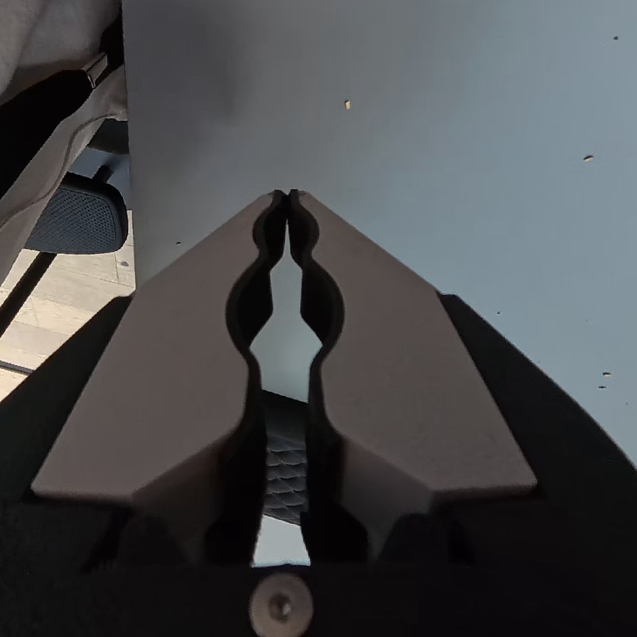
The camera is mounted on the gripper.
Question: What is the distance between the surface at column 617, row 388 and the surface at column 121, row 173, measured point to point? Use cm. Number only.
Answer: 69.5

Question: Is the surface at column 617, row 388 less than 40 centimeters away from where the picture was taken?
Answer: yes

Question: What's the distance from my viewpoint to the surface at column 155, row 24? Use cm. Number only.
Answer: 15.1

